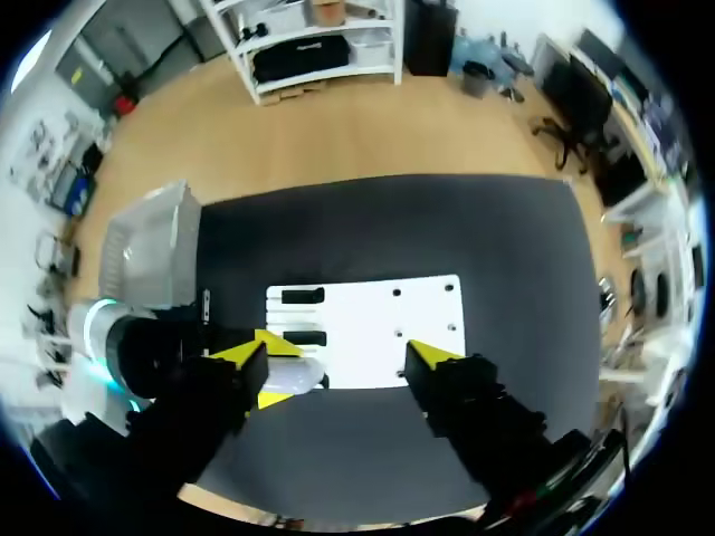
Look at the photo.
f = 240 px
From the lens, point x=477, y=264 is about 0.34 m away.
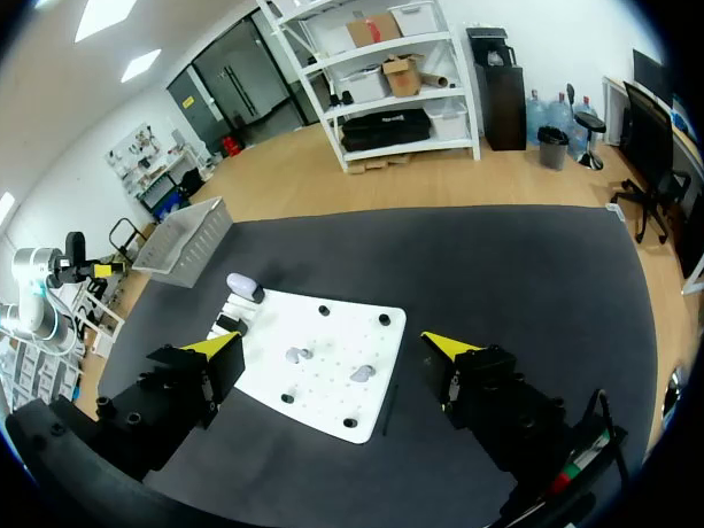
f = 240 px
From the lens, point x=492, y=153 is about 1.56 m away.
